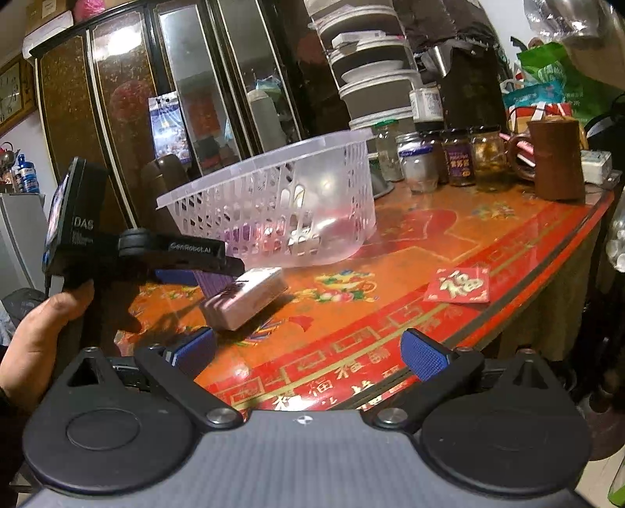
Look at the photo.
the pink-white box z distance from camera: 9 inches
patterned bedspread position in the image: not in the image
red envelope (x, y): [459, 285]
